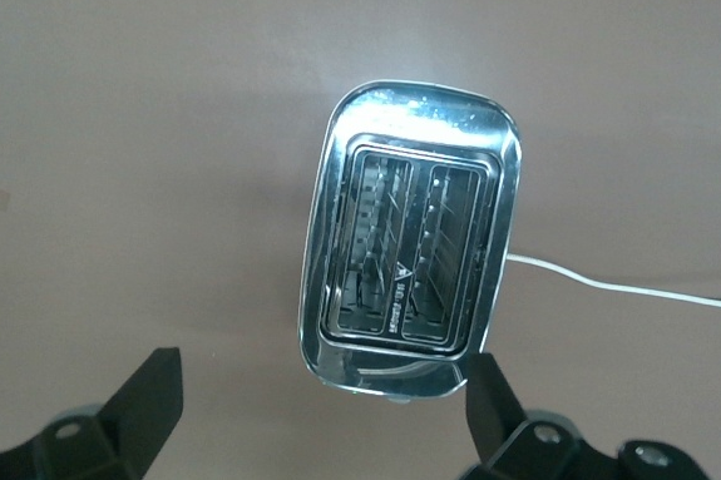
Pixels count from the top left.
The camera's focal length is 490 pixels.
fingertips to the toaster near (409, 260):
22 cm.
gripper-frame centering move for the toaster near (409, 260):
5 cm to the right and 2 cm down.
